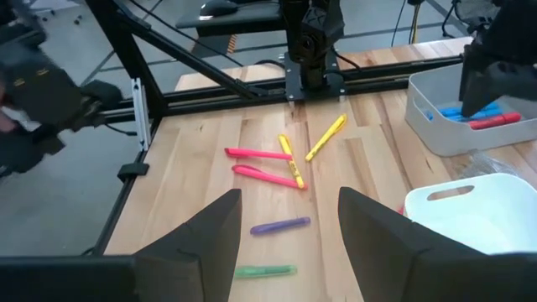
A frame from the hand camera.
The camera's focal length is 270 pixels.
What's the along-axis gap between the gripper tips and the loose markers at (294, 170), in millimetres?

321 mm

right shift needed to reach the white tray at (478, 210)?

yep

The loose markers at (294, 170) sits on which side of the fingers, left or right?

right

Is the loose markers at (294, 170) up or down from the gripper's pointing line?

down

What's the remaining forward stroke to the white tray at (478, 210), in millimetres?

207 mm

